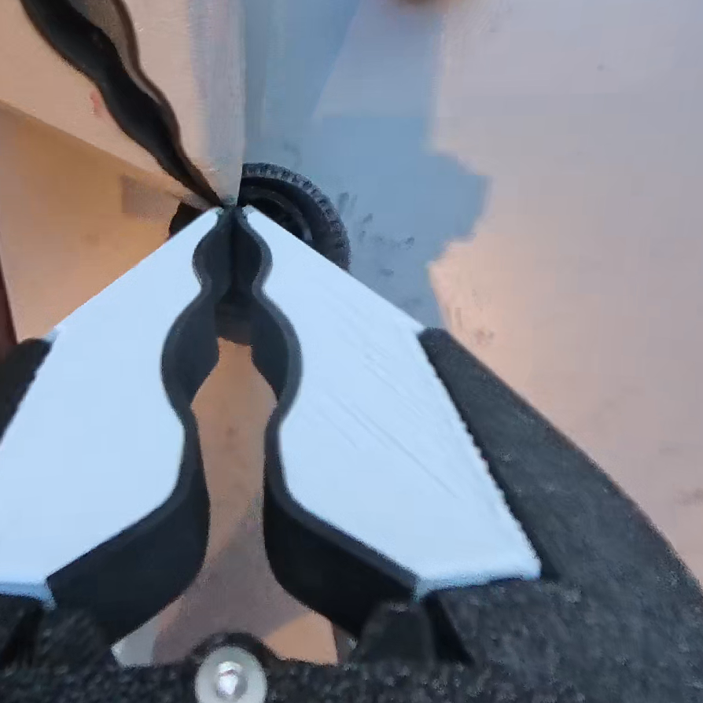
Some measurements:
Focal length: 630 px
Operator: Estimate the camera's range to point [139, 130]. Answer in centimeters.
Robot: 11.0 centimeters
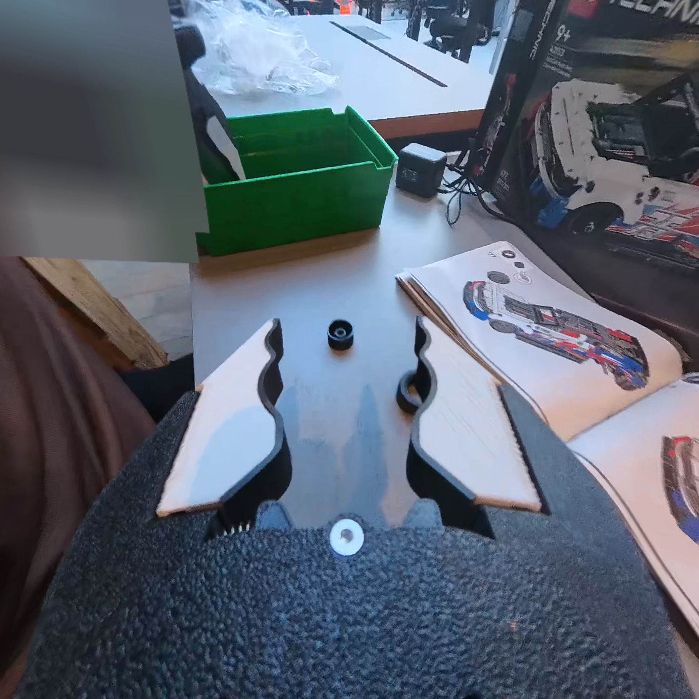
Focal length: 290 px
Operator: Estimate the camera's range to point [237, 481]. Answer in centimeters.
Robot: 6.4 centimeters
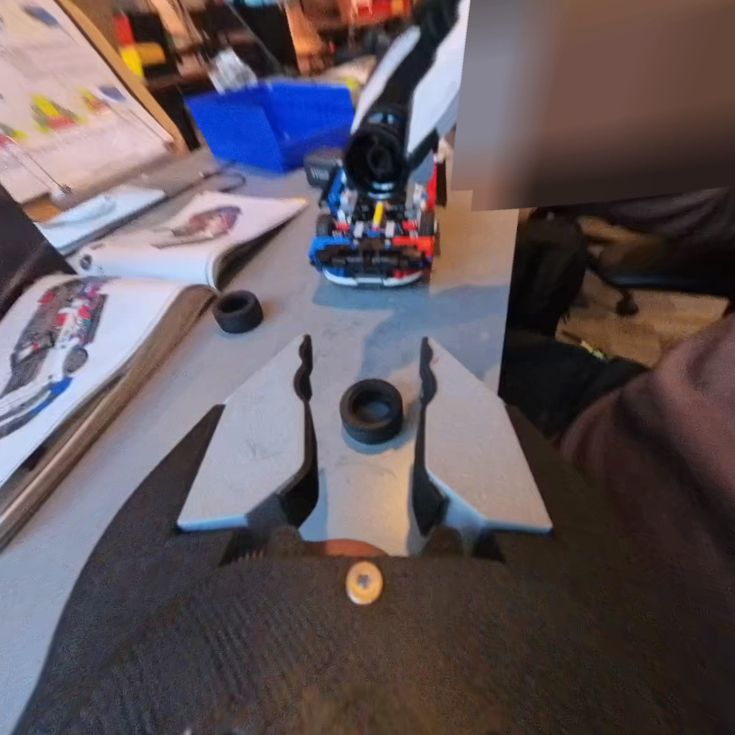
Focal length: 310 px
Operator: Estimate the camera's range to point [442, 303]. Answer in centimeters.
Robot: 30.6 centimeters
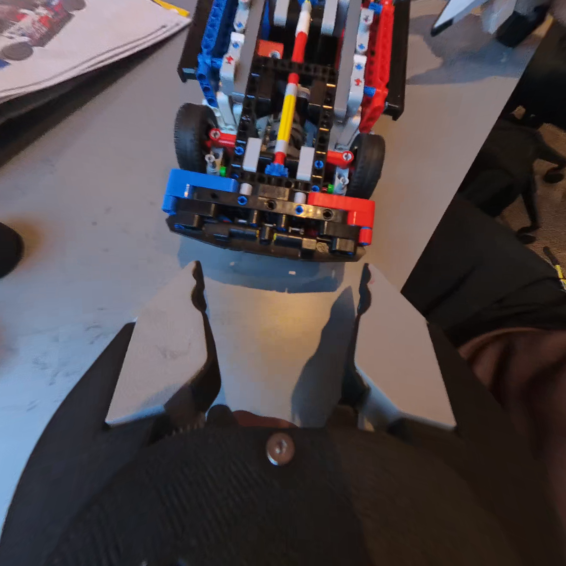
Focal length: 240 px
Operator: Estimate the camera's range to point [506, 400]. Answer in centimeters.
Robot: 17.7 centimeters
